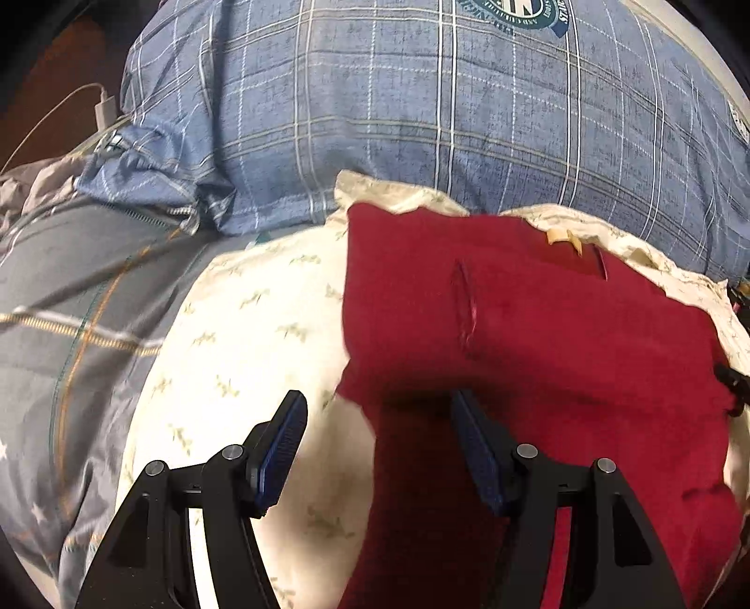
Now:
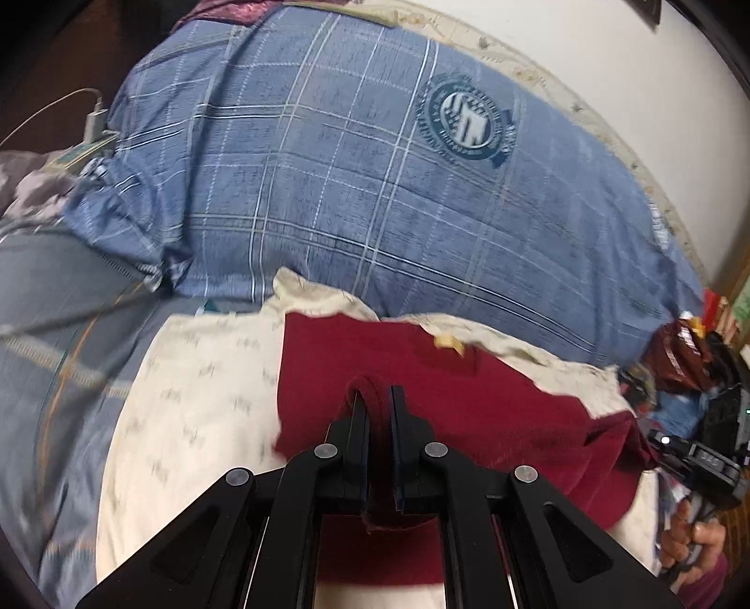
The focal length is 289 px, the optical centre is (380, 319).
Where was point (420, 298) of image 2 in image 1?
[520, 187]
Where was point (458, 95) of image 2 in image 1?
out of view
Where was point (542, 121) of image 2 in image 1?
out of view
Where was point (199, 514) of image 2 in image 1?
on the gripper
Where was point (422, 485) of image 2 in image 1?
on the gripper
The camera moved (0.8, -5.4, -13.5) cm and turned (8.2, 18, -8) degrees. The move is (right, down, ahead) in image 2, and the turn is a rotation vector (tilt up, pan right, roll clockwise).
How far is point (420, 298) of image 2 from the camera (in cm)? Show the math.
Match in image 1: (520, 187)
Lens distortion: too large to triangulate
Estimated depth ≈ 45.4 cm
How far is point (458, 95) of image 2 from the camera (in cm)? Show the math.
Match in image 1: out of view, so can't triangulate
Estimated depth ≈ 33.8 cm
